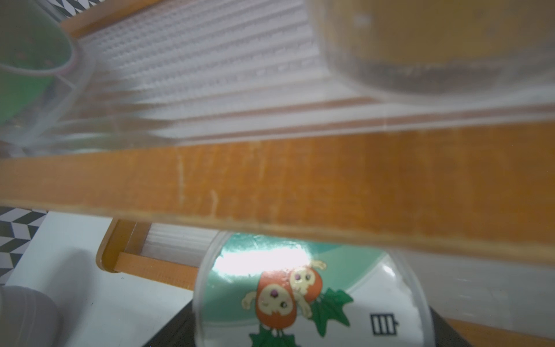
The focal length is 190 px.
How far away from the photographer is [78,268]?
0.885 ft

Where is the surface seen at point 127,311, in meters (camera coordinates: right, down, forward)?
(-0.186, 0.140, 0.221)

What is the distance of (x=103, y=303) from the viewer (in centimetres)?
23.6

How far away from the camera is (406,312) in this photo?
6.1cm

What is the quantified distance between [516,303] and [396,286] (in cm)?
15.0

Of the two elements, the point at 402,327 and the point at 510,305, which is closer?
the point at 402,327

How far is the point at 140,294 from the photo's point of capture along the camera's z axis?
22.4cm

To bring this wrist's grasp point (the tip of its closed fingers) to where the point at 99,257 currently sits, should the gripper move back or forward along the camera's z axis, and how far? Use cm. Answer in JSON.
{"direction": "forward", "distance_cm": 12.9}

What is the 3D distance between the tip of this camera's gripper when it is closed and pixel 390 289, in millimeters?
45

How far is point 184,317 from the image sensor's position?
2.79 inches

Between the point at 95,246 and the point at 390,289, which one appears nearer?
the point at 390,289

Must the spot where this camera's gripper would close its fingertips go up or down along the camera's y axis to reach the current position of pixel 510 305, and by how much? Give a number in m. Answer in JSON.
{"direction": "down", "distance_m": 0.031}

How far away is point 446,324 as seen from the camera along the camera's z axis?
2.53 inches

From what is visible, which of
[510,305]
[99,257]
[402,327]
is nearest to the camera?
[402,327]

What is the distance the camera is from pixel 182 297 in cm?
20.7

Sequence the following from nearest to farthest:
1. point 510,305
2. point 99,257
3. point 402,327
point 402,327 < point 510,305 < point 99,257

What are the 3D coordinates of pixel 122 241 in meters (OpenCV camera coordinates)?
(-0.205, 0.070, 0.236)

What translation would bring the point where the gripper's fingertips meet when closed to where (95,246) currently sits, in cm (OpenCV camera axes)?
(-28.1, 3.7, 18.0)

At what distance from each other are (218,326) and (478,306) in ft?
0.590

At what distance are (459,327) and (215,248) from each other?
0.166 meters

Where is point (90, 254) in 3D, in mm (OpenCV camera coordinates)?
(-282, 98, 272)

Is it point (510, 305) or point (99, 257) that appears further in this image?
point (99, 257)

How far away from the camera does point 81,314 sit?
0.787 ft

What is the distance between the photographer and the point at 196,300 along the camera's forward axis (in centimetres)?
7.0

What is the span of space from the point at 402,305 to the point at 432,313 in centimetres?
1.9

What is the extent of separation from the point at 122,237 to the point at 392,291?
0.297m

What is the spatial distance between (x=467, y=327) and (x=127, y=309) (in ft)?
1.057
